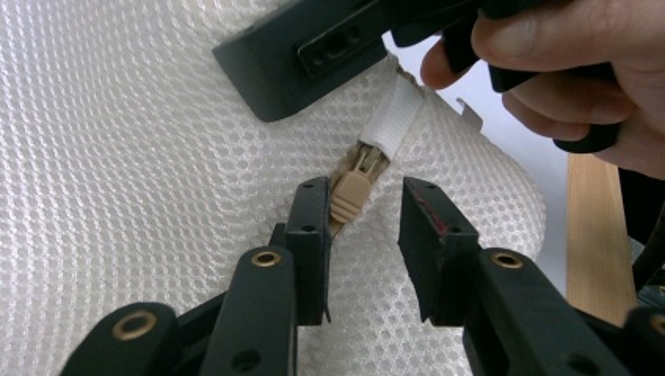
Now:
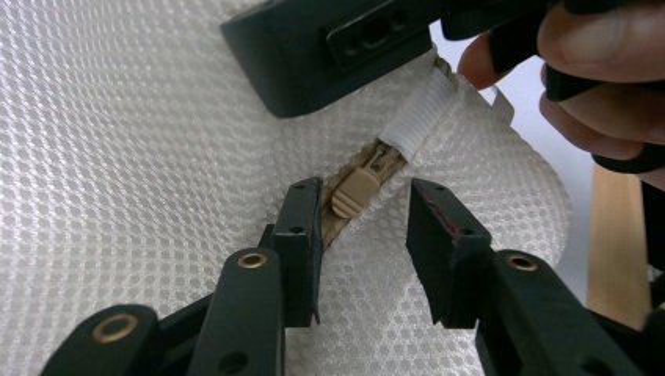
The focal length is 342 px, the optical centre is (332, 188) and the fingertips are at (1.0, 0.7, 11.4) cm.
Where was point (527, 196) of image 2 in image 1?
[505, 190]
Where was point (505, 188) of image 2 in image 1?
[484, 183]
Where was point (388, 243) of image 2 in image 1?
[380, 245]
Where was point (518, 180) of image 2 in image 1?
[494, 176]
